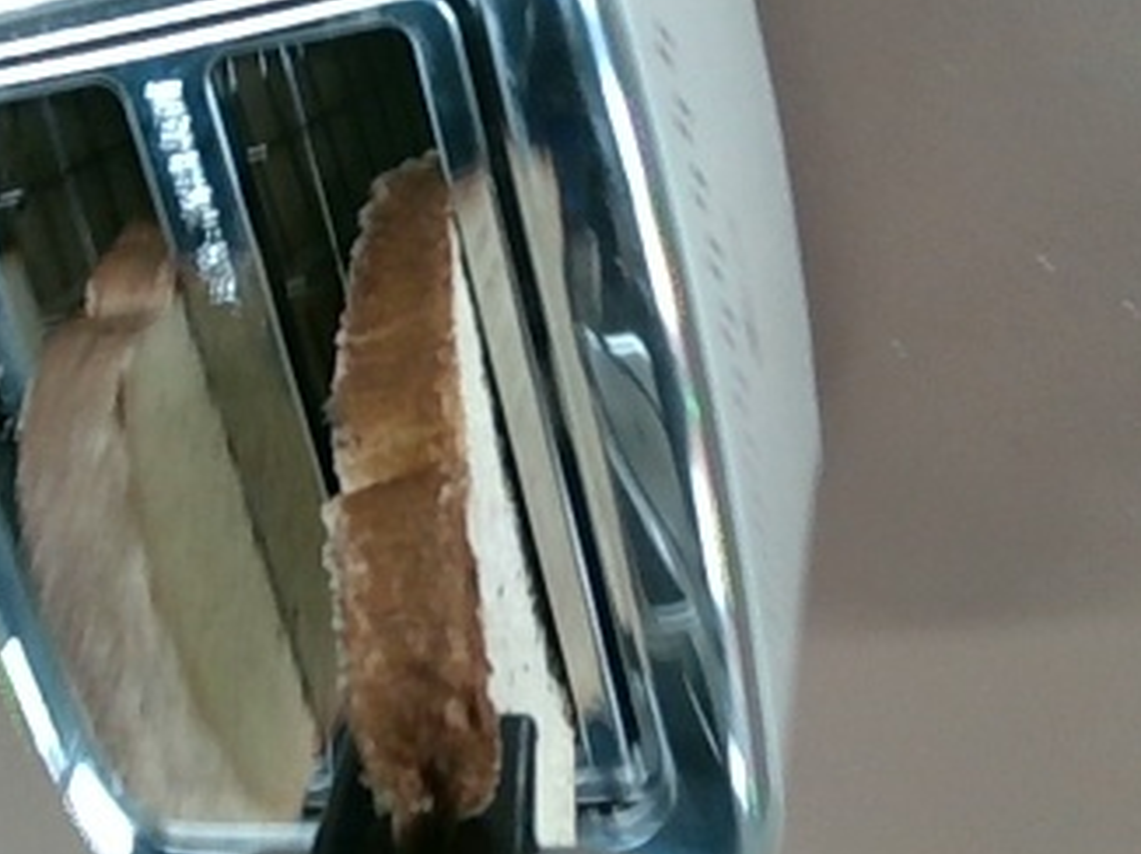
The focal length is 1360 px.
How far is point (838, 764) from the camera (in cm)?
45.1
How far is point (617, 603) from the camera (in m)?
0.24
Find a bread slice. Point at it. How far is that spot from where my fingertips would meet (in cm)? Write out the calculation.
Where the fingertips would meet: at (444, 793), depth ≈ 16.4 cm
Bread slice: at (155, 600), depth ≈ 20.8 cm
Forward = object depth − fingertip depth = 20.8 − 16.4 = 4.4 cm
Right of the fingertips ≈ -4.7 cm
Down from the fingertips ≈ -1.3 cm
Distance = √(forward² + right² + down²) = √(4.4² + (-4.7)² + (-1.3)²) = 6.6 cm
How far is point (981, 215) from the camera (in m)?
0.38
